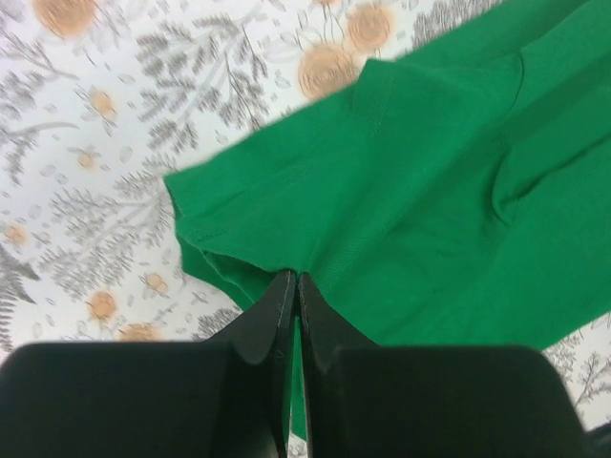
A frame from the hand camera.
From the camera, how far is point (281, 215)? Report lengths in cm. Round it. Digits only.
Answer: 21
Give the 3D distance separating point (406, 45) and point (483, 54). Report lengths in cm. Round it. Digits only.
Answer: 5
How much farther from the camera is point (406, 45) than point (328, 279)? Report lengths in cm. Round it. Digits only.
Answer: 3
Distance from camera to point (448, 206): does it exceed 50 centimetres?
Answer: No
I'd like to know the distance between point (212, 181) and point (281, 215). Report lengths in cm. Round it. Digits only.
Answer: 7
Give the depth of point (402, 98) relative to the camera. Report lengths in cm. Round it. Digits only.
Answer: 22
